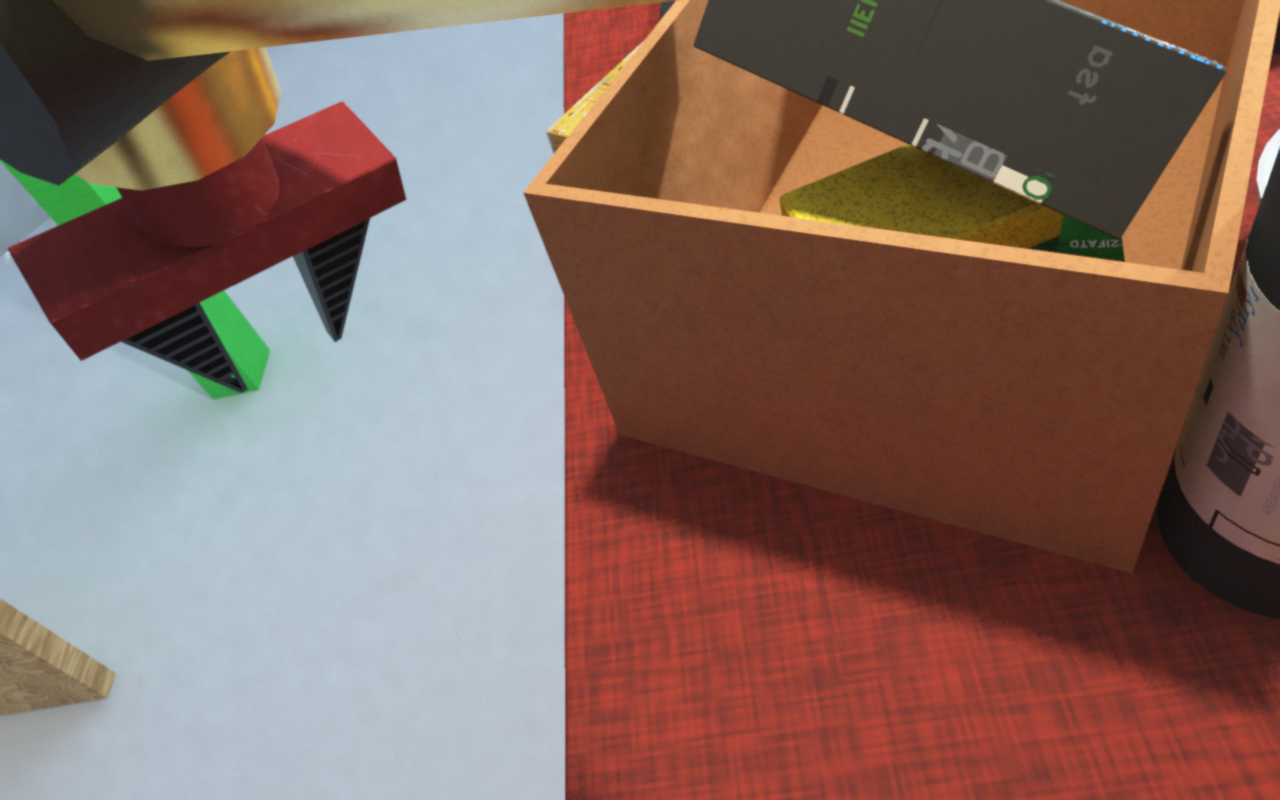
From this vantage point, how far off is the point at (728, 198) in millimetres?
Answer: about 563 mm
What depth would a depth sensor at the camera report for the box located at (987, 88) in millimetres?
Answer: about 362 mm
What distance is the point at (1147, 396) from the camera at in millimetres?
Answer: about 323 mm
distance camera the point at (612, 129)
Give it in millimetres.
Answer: about 432 mm
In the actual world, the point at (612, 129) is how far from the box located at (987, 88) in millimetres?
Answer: about 164 mm
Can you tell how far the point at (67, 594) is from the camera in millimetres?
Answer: about 1675 mm
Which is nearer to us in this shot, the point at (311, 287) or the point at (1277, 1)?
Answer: the point at (1277, 1)
